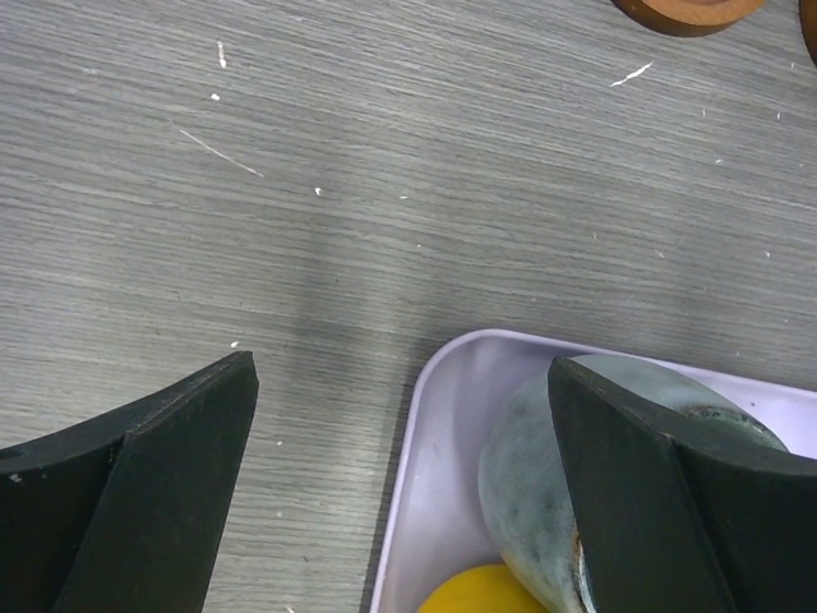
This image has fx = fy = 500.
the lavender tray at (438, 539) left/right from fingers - Right: 0.015 m.
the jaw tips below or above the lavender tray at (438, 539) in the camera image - Above.
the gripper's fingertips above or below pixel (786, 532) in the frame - Above.
